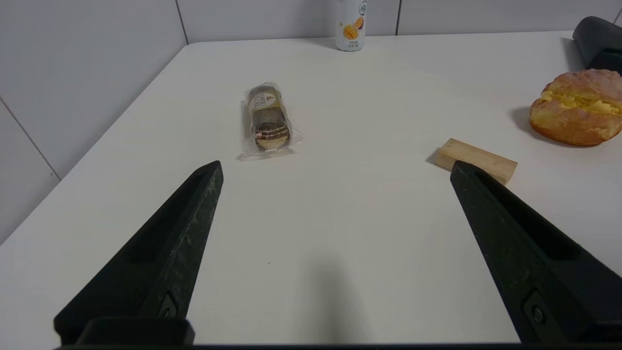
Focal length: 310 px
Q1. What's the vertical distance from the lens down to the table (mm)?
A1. roughly 185 millimeters

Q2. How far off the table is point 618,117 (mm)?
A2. roughly 35 millimeters

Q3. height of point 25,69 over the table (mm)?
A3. roughly 88 millimeters

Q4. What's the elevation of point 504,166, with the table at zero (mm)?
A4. roughly 15 millimeters

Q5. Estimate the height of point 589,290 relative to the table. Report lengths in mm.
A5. roughly 121 millimeters

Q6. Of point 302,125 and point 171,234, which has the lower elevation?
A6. point 302,125

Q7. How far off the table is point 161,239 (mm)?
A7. roughly 120 millimeters

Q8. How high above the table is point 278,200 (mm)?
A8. roughly 0 millimeters

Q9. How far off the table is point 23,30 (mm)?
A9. roughly 114 millimeters

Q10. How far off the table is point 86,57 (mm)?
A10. roughly 71 millimeters

